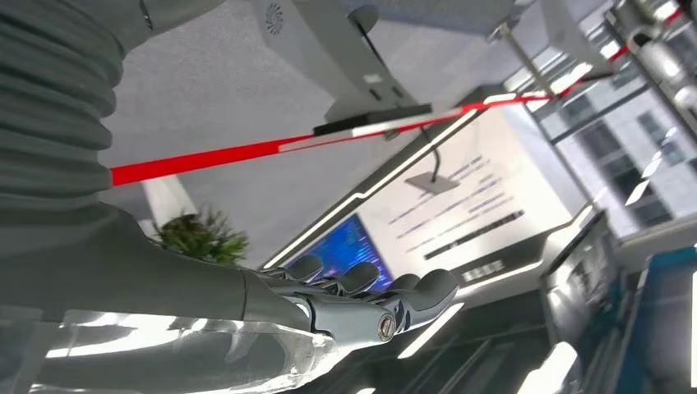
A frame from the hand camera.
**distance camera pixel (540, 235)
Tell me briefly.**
Roughly 4.69m.

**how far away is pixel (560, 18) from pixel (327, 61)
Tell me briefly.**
Straight line: 2.86m.

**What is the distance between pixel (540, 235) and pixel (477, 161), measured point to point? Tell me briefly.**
About 1.30m.

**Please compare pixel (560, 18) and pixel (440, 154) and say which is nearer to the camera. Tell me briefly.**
Should be pixel (560, 18).

